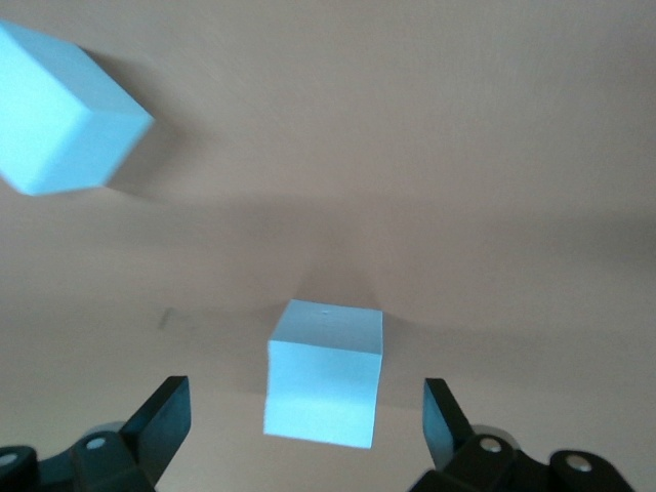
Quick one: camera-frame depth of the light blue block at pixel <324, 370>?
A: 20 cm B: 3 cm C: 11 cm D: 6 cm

A: 20 cm

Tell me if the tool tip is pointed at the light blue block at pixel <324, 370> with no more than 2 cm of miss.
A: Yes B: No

A: Yes

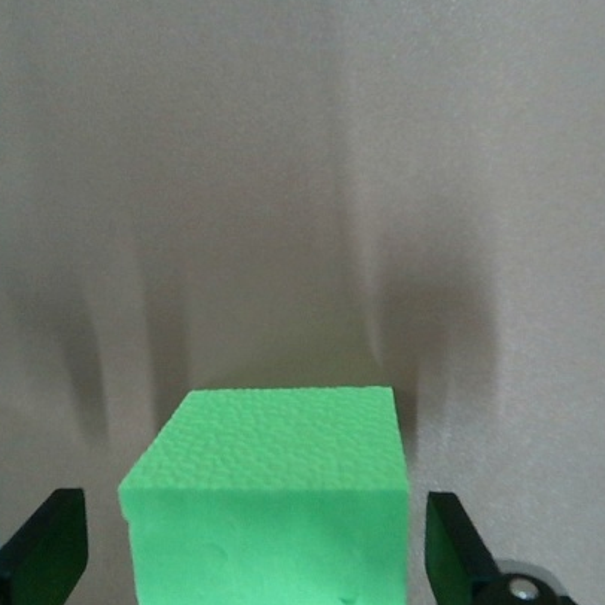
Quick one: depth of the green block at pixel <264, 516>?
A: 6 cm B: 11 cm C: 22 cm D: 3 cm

B: 11 cm

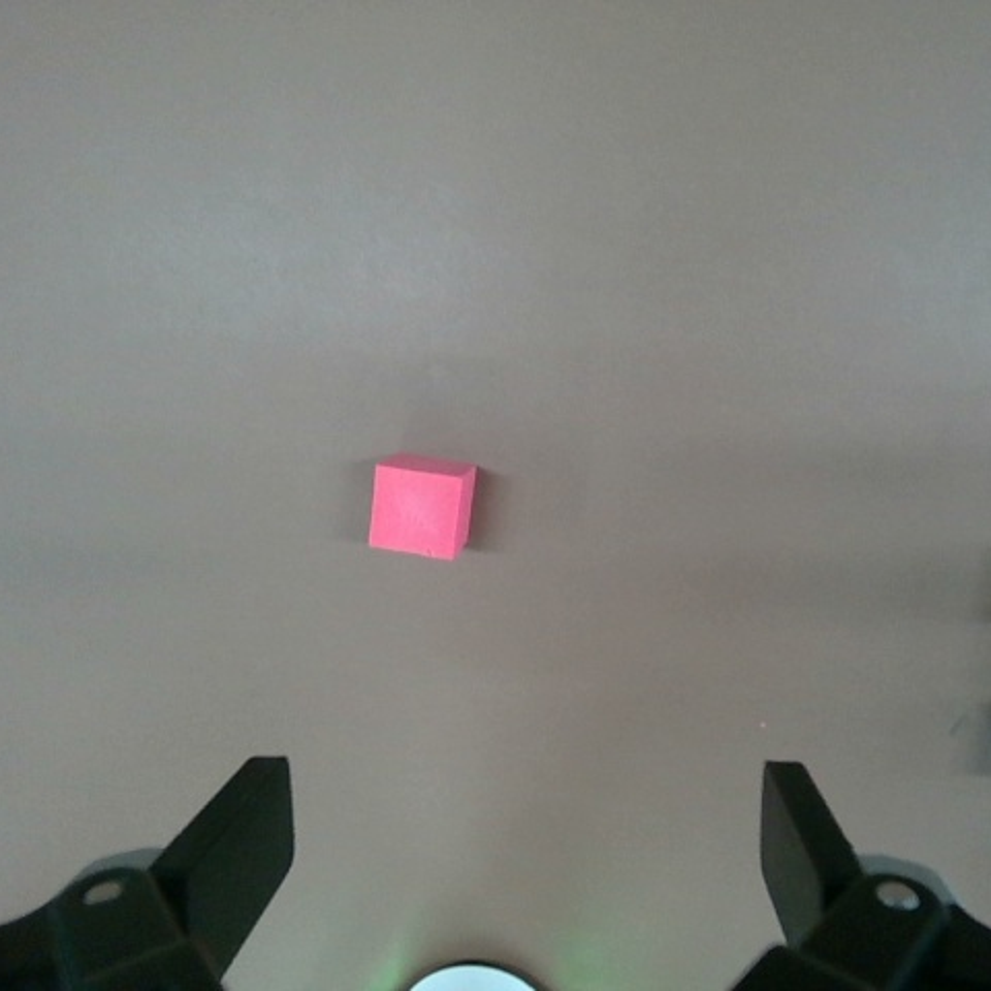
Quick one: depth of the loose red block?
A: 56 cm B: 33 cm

A: 56 cm

